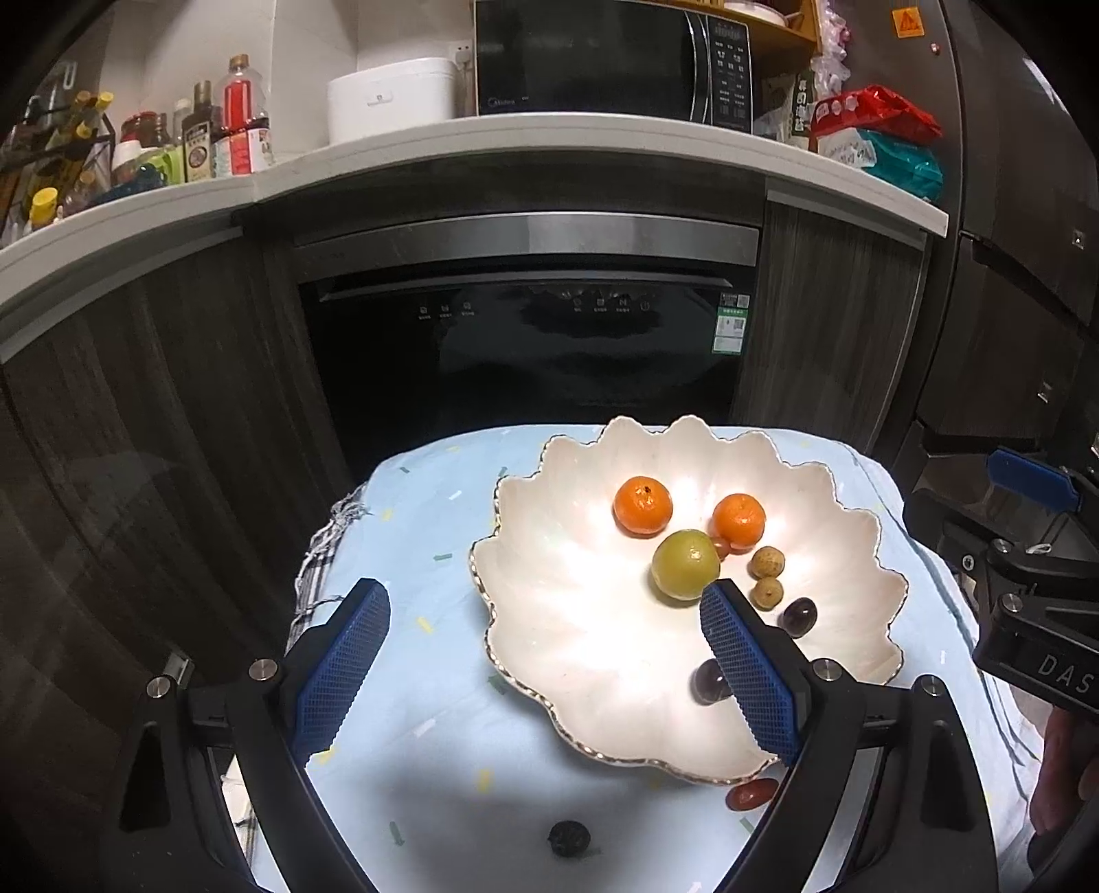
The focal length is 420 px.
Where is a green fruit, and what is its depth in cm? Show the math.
Location: (686, 566)
Edges: (674, 600), (698, 529)
Size in pixels = sqrt((698 - 674)**2 + (600 - 529)**2) = 75 px
Physical size ~ 4.9 cm
Distance = focal length * physical size / size in pixels = 420 * 4.9 / 75 = 27.4 cm
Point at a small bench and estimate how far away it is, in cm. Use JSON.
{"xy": [439, 687], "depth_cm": 23.1}
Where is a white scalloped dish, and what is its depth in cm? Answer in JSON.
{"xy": [549, 604], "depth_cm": 26.9}
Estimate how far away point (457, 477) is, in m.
0.392
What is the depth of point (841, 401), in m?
0.550
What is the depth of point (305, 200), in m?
0.369
